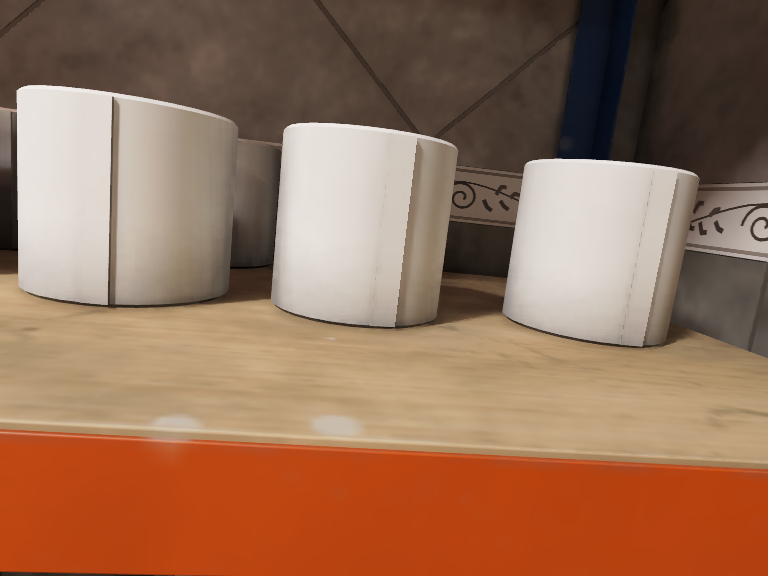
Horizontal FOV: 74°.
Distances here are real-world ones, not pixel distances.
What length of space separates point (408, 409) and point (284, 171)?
0.529 feet

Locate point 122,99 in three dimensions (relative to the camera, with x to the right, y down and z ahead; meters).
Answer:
(-0.119, -0.086, 0.231)

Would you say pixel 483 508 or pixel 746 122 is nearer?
pixel 483 508

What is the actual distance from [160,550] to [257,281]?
236 millimetres

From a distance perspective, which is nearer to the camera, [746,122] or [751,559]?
[751,559]

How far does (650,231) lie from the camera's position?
10.71 inches

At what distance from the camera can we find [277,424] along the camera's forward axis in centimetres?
14.4

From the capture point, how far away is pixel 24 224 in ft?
0.811

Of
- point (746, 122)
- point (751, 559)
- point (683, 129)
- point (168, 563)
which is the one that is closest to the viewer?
point (168, 563)

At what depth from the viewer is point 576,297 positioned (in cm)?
28.4

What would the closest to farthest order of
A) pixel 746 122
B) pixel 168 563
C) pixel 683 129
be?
pixel 168 563
pixel 746 122
pixel 683 129

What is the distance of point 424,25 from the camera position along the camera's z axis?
0.499 m

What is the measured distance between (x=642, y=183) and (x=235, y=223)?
28.1cm

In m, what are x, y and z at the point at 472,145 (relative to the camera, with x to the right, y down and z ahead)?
(0.091, -0.147, 0.525)

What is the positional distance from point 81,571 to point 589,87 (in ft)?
1.832

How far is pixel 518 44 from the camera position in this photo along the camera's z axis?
1.679 ft

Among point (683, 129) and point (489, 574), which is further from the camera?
point (683, 129)

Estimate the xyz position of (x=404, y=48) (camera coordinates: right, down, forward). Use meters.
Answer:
(0.020, -0.236, 0.501)

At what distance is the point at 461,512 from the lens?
145 mm

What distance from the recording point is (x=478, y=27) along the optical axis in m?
0.505

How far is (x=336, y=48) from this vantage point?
1.622 ft

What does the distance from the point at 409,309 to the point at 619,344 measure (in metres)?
0.120

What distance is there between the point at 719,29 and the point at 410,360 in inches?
17.18
